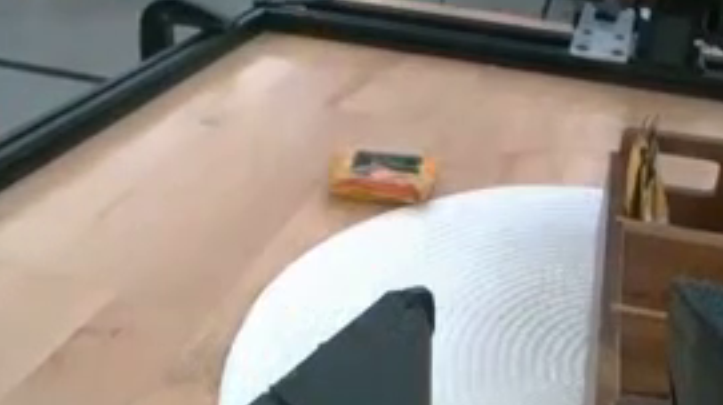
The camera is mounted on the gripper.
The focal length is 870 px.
From the camera, how far is the spot at pixel (518, 182)?
539 millimetres
Checking: how far is the spot at pixel (86, 363) from my camera right now?
380 millimetres
What's the camera depth reading for the spot at pixel (398, 385)?
81 millimetres
How much distance separates the camera from the spot at pixel (302, 339)?
392 millimetres
Compute the norm of the vector from the spot at pixel (86, 363) to the spot at pixel (398, 385).
325 millimetres
Please give distance of the spot at pixel (340, 158) from the spot at pixel (518, 182).
114 millimetres
